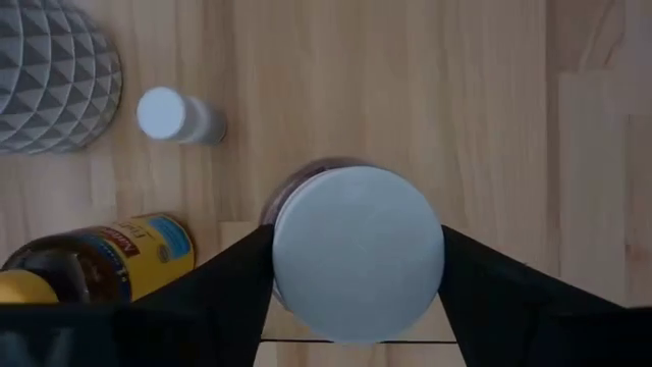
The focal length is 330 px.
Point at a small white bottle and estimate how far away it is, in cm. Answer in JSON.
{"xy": [179, 118], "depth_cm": 21.1}
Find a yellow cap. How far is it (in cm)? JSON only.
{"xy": [25, 289], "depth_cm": 15.7}
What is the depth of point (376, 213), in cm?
9.6
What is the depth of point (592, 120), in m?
0.25
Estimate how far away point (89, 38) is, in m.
0.25
